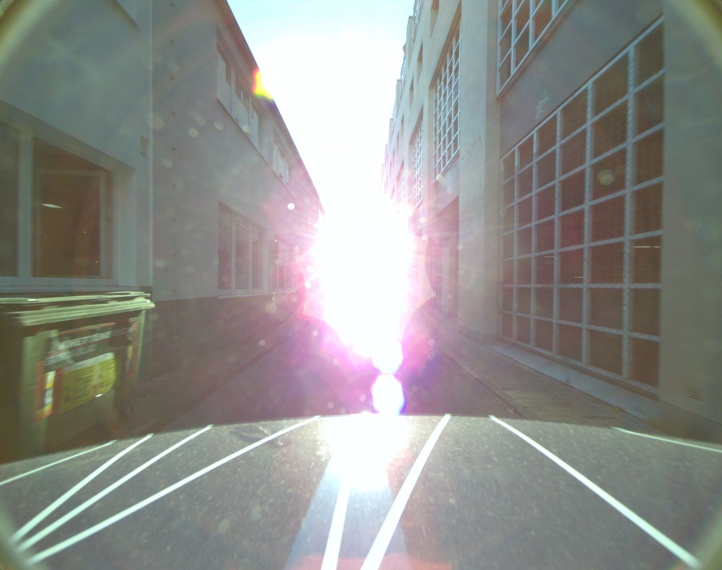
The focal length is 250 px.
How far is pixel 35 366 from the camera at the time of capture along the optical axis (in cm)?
172

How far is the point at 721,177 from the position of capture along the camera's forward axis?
208 centimetres

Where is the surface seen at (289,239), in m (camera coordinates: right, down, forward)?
(-3.00, -1.96, 10.37)

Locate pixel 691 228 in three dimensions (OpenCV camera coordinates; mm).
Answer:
(2944, -530, 2269)

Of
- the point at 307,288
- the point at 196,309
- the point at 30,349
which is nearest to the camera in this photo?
the point at 30,349

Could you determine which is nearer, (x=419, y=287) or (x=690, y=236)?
(x=690, y=236)

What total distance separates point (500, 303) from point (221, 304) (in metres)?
6.39

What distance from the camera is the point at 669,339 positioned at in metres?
2.41

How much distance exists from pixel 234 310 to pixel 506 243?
6.68m

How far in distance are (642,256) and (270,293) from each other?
27.4 feet

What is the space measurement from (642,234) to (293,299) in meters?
10.3

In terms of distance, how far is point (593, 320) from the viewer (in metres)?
3.73

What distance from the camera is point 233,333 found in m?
6.04

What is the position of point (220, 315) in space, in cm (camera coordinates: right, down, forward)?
(-305, 60, 547)

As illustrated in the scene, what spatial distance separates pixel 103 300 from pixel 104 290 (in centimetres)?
15

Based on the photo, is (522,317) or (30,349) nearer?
(30,349)

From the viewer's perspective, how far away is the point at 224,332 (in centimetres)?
564

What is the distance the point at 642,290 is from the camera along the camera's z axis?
3.02 metres

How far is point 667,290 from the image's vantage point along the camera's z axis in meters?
2.44

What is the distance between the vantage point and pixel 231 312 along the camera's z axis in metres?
5.95

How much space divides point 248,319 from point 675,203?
765cm

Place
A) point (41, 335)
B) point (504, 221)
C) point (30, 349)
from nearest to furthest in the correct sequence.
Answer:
point (30, 349)
point (41, 335)
point (504, 221)

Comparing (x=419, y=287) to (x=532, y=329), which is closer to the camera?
(x=532, y=329)
